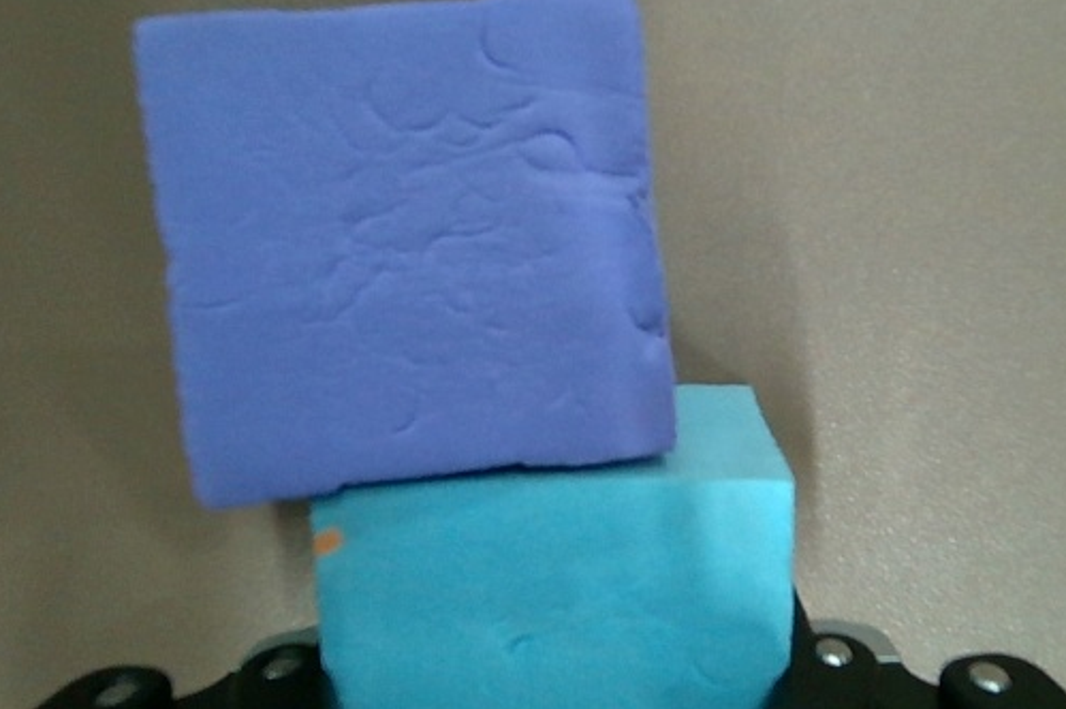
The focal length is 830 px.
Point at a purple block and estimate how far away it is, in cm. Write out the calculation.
Pixel: (415, 282)
Endpoints: (170, 264), (650, 208)
Span in pixels = √((650 − 170)² + (264 − 208)²) = 483 px
Actual span ≈ 5.5 cm
Depth = focal length × actual span ÷ span in pixels = 830 × 5.5 ÷ 483 = 9.5 cm
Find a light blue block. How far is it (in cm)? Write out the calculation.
Pixel: (577, 624)
Endpoints: (319, 583), (791, 583)
Span in pixels = 791 − 319 = 472 px
Actual span ≈ 5.7 cm
Depth = focal length × actual span ÷ span in pixels = 830 × 5.7 ÷ 472 = 10.0 cm
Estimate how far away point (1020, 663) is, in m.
0.108
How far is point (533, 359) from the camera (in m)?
0.097
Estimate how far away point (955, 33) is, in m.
0.156
